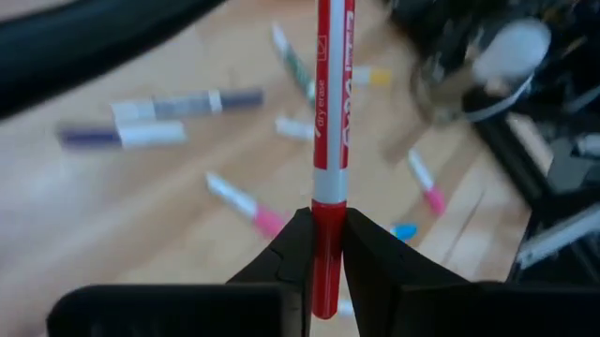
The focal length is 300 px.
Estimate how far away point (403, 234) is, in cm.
34.4
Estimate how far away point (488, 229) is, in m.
0.438
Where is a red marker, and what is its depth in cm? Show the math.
Pixel: (325, 276)
Opposite edges: (314, 158), (347, 159)
Size in pixels = sqrt((347 - 314)^2 + (159 - 158)^2) = 33 px
Physical size: about 1.0 cm
Distance = focal length * physical size / size in pixels = 300 * 1.0 / 33 = 9.1 cm
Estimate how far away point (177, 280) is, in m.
0.233
